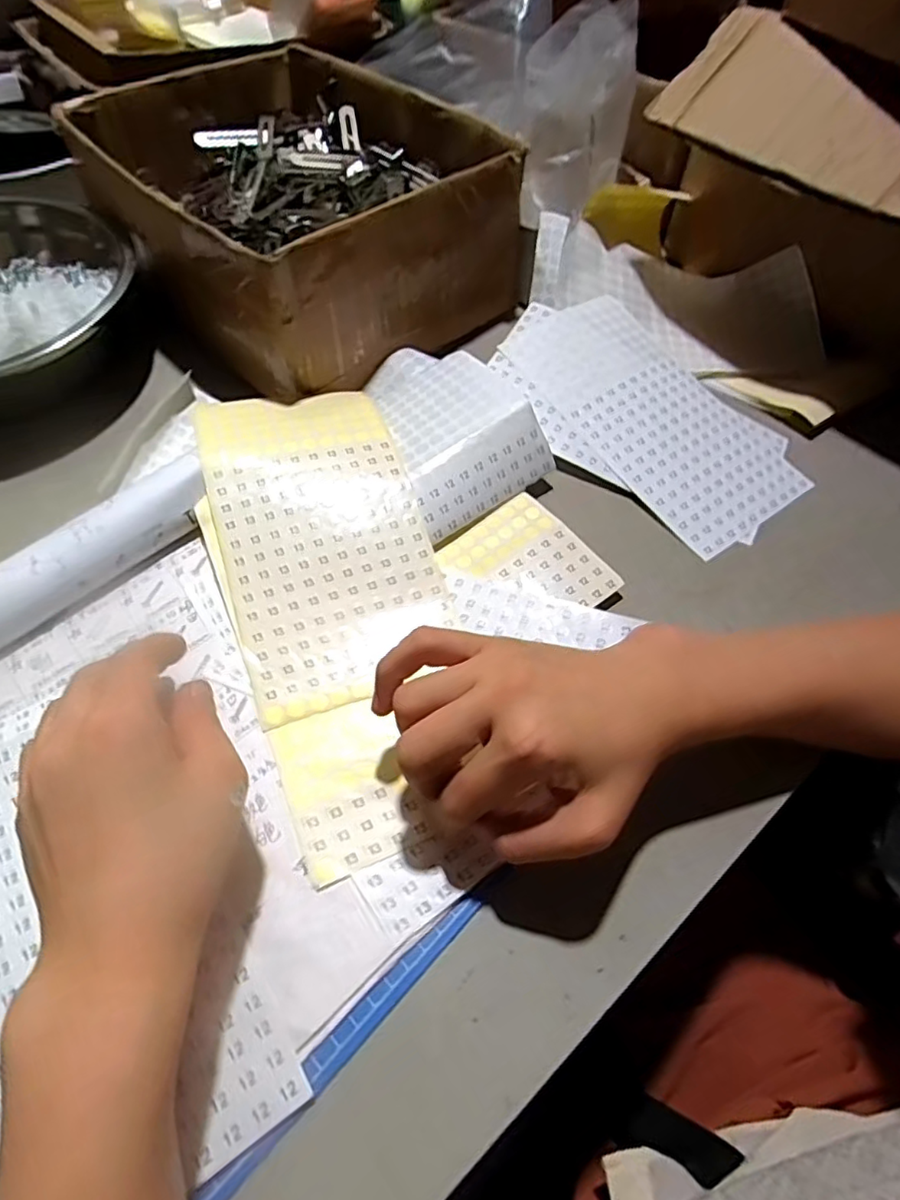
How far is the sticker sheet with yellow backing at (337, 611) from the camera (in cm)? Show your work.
Edges: (262, 399), (399, 851)
Real size ≈ 27.6 cm
Size in the image = √((399 - 262)² + (851 - 399)²) = 472 px
Focal length ≈ 610 px
Depth = focal length · real size / size in the image = 610 · 27.6 / 472 = 35.7 cm
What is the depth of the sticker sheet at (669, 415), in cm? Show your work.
Edges: (518, 322), (764, 523)
Real size ≈ 24.4 cm
Size in the image = √((764 - 518)² + (523 - 322)²) = 318 px
Depth = focal length · real size / size in the image = 610 · 24.4 / 318 = 46.8 cm
